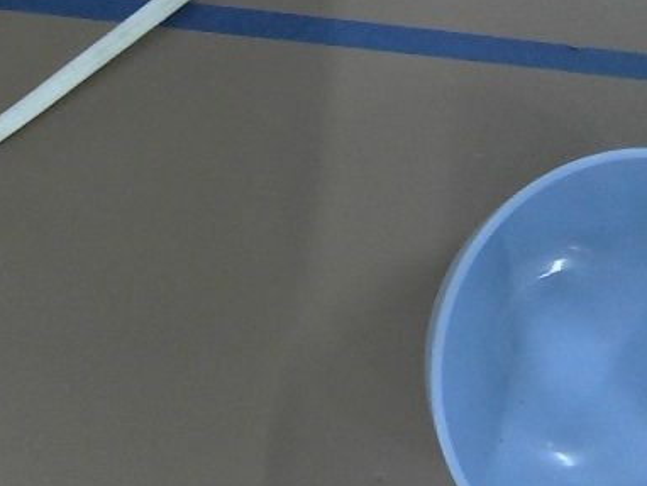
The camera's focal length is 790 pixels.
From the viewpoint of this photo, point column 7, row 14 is 10 inches away.
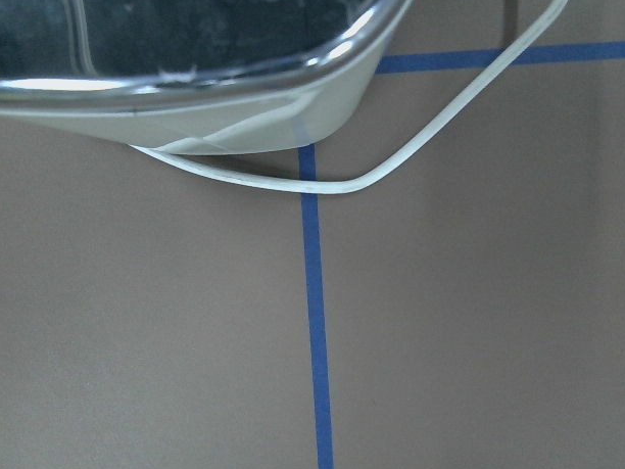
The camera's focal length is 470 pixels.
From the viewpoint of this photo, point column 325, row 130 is 10 inches away.
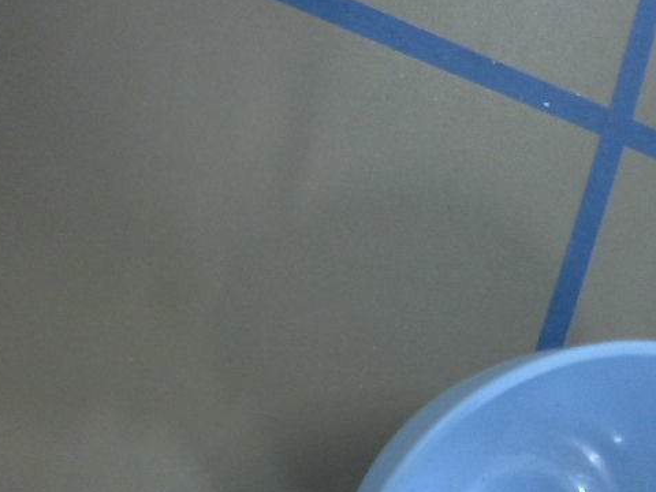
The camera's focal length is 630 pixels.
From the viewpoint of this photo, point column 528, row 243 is 9 inches away.
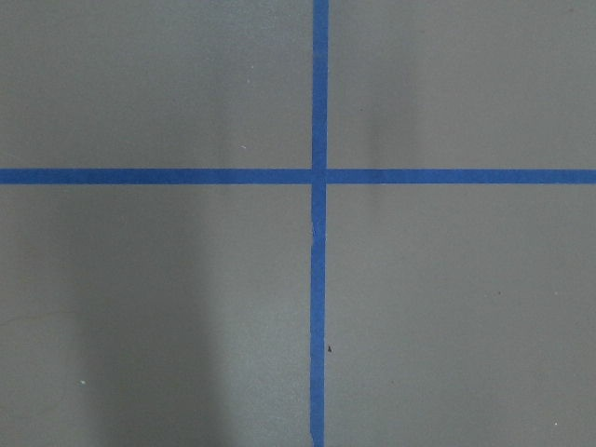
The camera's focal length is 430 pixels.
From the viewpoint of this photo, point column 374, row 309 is 12 inches away.
